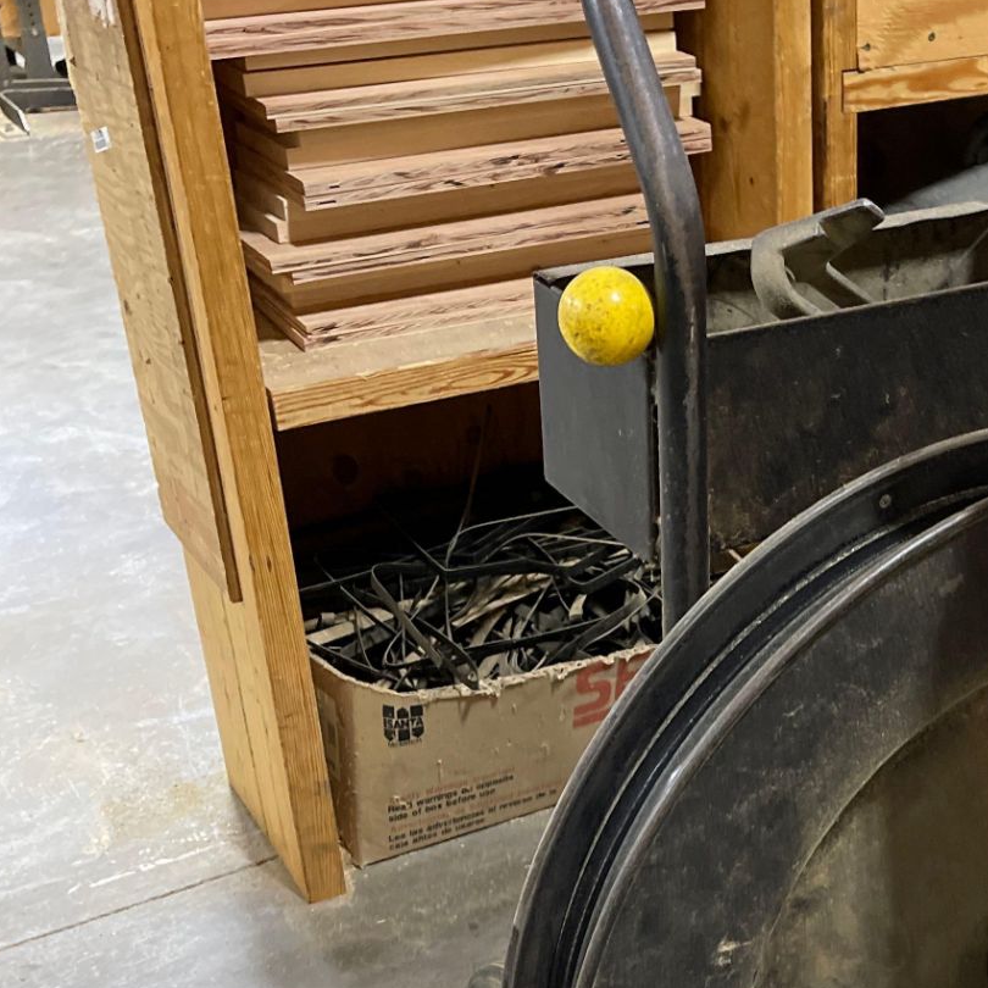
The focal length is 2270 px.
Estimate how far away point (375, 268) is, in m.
1.915
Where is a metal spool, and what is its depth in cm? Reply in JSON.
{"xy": [906, 891], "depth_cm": 134.1}
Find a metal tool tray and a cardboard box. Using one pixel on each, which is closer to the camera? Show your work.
Metal tool tray: at (850, 368), depth ≈ 130.9 cm
Cardboard box: at (456, 750), depth ≈ 206.0 cm
Depths: 130.9 < 206.0
Answer: metal tool tray
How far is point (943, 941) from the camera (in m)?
1.368
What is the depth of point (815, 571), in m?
1.222
